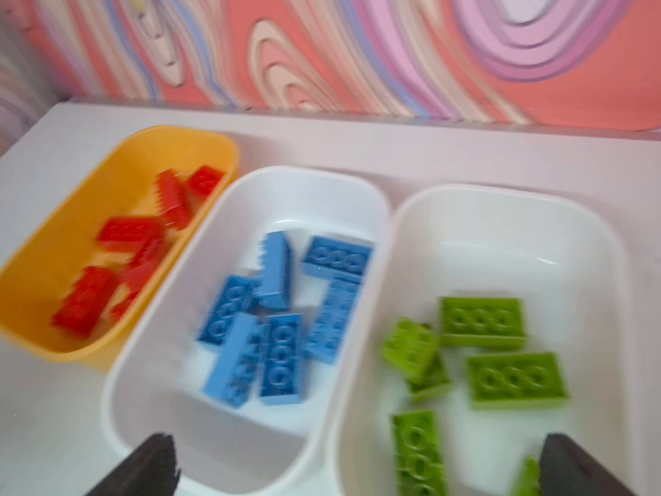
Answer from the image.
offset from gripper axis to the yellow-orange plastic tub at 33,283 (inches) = left by 12.1, down by 5.0
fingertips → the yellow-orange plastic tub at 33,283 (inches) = 16.6
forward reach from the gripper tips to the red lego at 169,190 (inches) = 13.6
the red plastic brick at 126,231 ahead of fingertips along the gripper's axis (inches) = 12.5
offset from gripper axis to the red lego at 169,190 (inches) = left by 7.7, down by 2.8
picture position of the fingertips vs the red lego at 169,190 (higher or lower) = lower
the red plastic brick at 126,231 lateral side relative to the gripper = left
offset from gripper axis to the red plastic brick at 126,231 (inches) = left by 9.4, down by 4.1
